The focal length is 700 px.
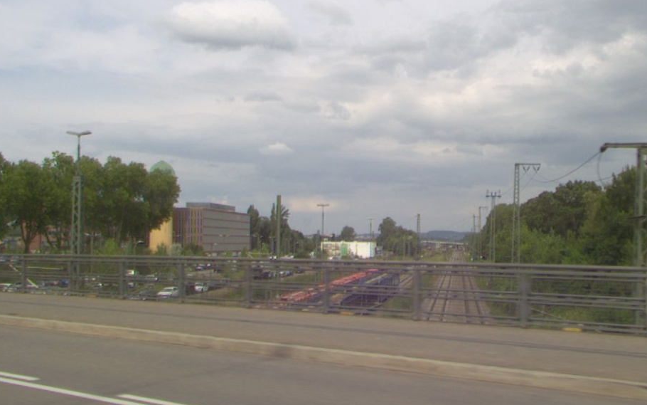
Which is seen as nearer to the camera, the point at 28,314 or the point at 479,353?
the point at 479,353

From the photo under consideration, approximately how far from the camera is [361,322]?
12573 millimetres

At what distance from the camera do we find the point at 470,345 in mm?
9843

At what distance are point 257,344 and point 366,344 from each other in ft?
5.20

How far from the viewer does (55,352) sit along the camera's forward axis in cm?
1015

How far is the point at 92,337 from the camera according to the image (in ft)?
39.0

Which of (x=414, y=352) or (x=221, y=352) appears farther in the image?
(x=221, y=352)

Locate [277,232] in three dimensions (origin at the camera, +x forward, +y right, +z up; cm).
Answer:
(7501, -475, -308)

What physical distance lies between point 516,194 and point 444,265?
61.3 meters

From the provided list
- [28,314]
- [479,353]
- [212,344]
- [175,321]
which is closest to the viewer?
[479,353]

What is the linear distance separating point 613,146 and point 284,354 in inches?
628

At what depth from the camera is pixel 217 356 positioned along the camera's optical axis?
32.6 feet

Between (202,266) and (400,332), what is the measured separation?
598cm

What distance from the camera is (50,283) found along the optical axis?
18963 mm

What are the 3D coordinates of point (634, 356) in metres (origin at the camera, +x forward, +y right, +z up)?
(8.89, 4.12, -1.95)

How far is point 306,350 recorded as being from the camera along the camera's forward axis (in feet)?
31.3

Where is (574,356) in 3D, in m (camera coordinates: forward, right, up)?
(8.86, 3.29, -1.94)

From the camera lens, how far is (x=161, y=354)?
10040 mm

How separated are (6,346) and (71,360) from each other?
179 centimetres

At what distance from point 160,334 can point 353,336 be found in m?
3.08

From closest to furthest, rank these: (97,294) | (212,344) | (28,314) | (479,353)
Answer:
(479,353), (212,344), (28,314), (97,294)

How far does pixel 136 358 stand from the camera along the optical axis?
31.8 feet

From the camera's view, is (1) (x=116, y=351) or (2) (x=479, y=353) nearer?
(2) (x=479, y=353)
